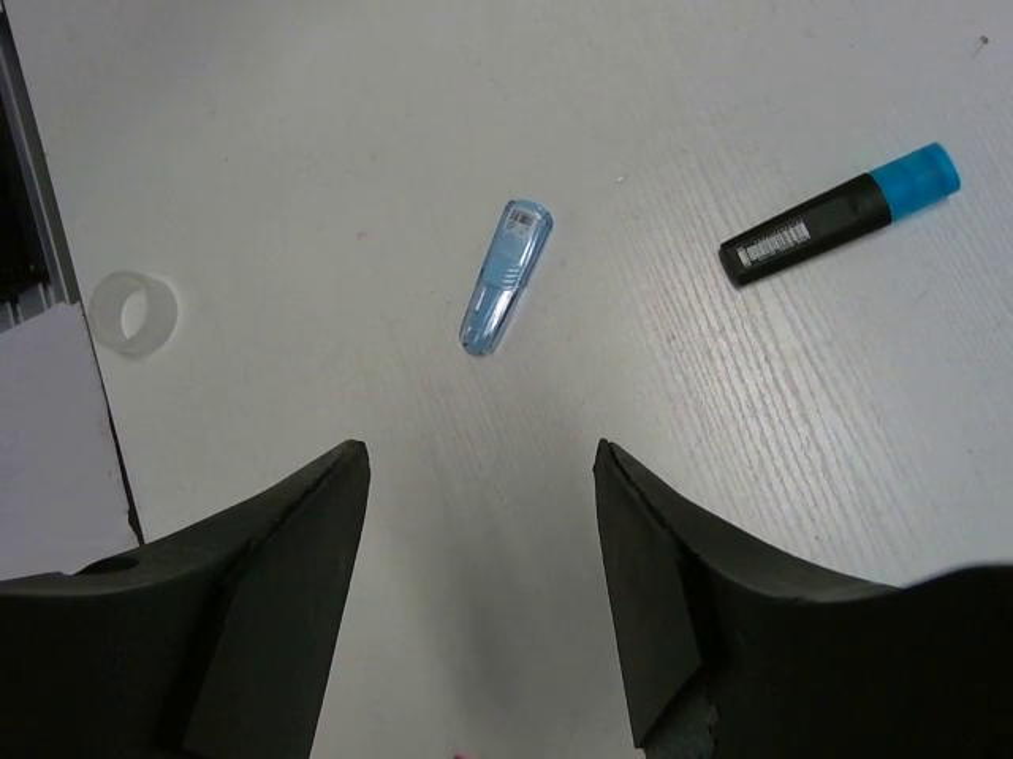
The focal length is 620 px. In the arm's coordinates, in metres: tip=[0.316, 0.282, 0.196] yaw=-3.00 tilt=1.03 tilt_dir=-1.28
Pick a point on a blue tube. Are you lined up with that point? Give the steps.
Blue tube: at (507, 277)
Spot straight below the gripper: (575, 464)
Gap right in the picture: about -0.034 m
Gap up in the picture: about 0.097 m
Picture right, in the arm's axes = (cos(yaw), sin(yaw)) = (cos(-3.00), sin(-3.00)) = (-0.990, -0.141)
Picture up, in the arm's axes = (-sin(yaw), cos(yaw)) = (0.141, -0.990)
Move = gap right * picture right + gap up * picture up = -0.034 * (-0.990, -0.141) + 0.097 * (0.141, -0.990) = (0.047, -0.091) m
Goal = tip + move = (0.316, 0.282) + (0.047, -0.091) = (0.363, 0.191) m
Distance to move = sqrt(0.047^2 + (-0.091)^2) = 0.102 m
Lined up (within 0.02 m)? 0.102 >= 0.02, so no
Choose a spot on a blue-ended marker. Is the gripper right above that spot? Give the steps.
Blue-ended marker: at (839, 214)
Spot straight below the gripper: (575, 464)
Gap right in the picture: about 0.127 m
Gap up in the picture: about 0.116 m
Picture right, in the arm's axes = (cos(yaw), sin(yaw)) = (cos(-3.00), sin(-3.00)) = (-0.990, -0.141)
Picture up, in the arm's axes = (-sin(yaw), cos(yaw)) = (0.141, -0.990)
Move = gap right * picture right + gap up * picture up = 0.127 * (-0.990, -0.141) + 0.116 * (0.141, -0.990) = (-0.109, -0.133) m
Goal = tip + move = (0.316, 0.282) + (-0.109, -0.133) = (0.207, 0.149) m
Distance to move = sqrt((-0.109)^2 + (-0.133)^2) = 0.172 m
Lined up (within 0.02 m)? 0.172 >= 0.02, so no
